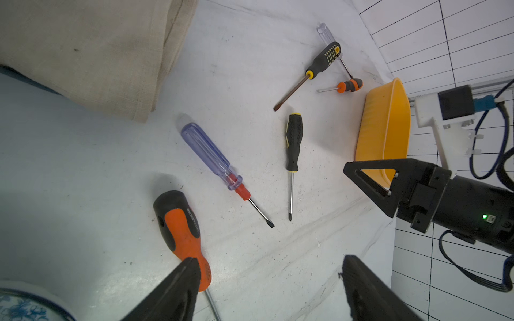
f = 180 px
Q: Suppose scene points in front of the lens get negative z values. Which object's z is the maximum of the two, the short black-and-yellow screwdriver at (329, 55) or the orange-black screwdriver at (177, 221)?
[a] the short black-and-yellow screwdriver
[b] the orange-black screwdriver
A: [b]
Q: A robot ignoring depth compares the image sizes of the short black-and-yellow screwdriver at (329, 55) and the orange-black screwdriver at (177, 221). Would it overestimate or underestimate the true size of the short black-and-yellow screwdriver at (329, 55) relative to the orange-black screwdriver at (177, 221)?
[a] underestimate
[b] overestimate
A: [a]
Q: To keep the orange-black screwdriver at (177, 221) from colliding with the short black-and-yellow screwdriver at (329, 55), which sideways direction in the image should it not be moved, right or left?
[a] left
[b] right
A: [b]
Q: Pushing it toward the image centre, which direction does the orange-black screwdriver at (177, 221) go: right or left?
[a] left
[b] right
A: [b]
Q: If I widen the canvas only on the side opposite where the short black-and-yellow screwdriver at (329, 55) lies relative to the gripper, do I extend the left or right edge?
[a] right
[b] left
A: [b]
